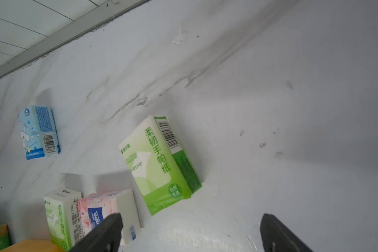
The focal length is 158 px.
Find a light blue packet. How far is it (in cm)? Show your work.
Position in the image: (38, 132)
Opposite edges: (33, 105), (43, 156)
Apparent size = √((43 − 33)² + (156 − 105)²) = 52 px
Physical size ≈ 7.2 cm
Distance = focal length × physical size ÷ apparent size = 158 × 7.2 ÷ 52 = 21.9 cm
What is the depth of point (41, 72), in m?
0.26
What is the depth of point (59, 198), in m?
0.22
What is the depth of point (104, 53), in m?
0.20
